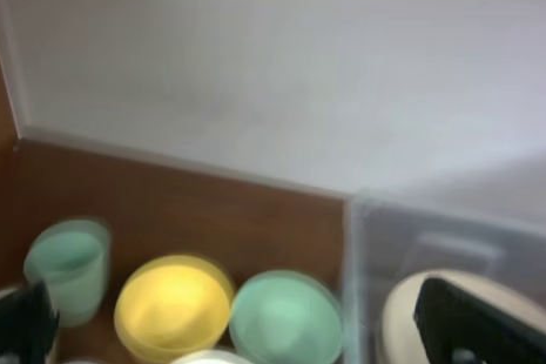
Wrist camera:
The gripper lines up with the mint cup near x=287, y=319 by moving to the right.
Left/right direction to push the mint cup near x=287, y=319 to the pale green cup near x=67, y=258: left.
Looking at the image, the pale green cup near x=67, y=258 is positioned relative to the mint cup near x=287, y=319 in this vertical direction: up.
